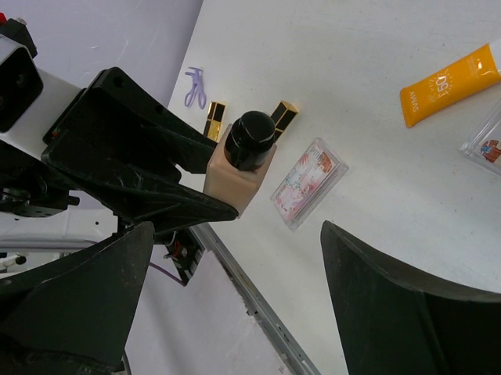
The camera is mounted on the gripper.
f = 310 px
If the true camera distance of the tan bottle located at (240,160) were mistakenly recorded as the distance of the orange white-capped tube, would the recorded value for the orange white-capped tube be too high or too low?
Answer: too low
If a robot misplaced the orange white-capped tube onto the black cap located at (251,137)'s location, which direction in the image fixes it, left or right?
Answer: right
If someone pokes the left side of the tan bottle located at (240,160) from the camera's perspective, does it slide closer or farther with respect to the orange white-capped tube?
Answer: closer
